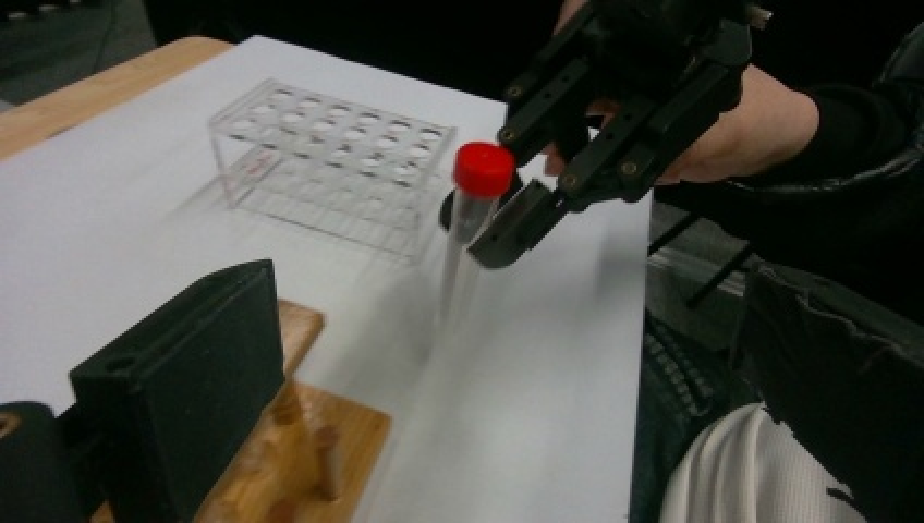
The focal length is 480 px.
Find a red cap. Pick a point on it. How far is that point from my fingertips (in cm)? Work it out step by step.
Where the fingertips would meet: at (502, 293), depth ≈ 11.4 cm
Red cap: at (487, 164), depth ≈ 16.5 cm
Ahead = object depth − fingertip depth = 16.5 − 11.4 = 5.1 cm
Right of the fingertips ≈ -0.1 cm
Down from the fingertips ≈ -4.2 cm
Straight-line distance = √(ahead² + right² + down²) = √(5.1² + (-0.1)² + (-4.2)²) = 6.6 cm
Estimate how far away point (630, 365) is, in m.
0.309
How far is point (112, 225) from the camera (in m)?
0.334
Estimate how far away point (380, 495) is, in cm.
23.2
